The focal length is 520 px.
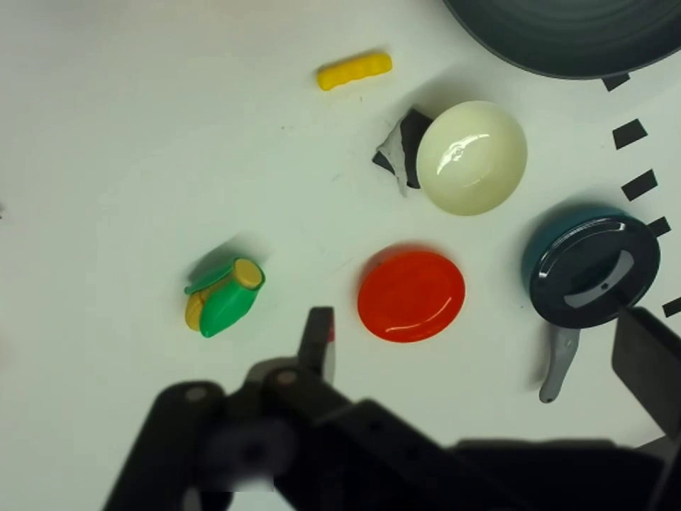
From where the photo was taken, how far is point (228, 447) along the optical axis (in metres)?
0.110

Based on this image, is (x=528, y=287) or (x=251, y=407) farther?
(x=528, y=287)

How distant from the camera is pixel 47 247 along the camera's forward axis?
42.4 centimetres

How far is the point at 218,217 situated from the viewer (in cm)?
42.1

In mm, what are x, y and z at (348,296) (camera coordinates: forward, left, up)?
(469, -8, -37)

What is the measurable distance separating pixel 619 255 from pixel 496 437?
0.266 meters

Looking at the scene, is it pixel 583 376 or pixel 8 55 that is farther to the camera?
pixel 583 376

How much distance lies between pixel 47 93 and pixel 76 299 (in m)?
0.172

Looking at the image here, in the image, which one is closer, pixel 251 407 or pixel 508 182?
pixel 251 407

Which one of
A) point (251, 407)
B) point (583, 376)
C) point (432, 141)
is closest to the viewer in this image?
point (251, 407)

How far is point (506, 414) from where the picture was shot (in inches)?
22.26

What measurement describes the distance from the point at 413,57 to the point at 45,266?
33.1 cm

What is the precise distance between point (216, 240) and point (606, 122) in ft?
1.071

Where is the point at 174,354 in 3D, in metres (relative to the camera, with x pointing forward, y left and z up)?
(0.488, 0.151, -0.091)

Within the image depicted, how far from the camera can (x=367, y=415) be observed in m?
0.094

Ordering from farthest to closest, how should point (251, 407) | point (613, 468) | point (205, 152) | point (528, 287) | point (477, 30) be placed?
point (528, 287) > point (205, 152) > point (477, 30) > point (251, 407) > point (613, 468)

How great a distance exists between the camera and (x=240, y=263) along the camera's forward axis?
41.7 centimetres

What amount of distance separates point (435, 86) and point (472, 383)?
0.310 m

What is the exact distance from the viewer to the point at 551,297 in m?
0.443

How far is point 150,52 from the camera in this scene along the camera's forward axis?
1.170 ft

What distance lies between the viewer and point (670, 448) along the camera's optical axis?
60.2cm

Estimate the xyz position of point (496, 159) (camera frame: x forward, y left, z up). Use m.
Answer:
(0.382, -0.116, 0.072)

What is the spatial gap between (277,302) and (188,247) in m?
0.091
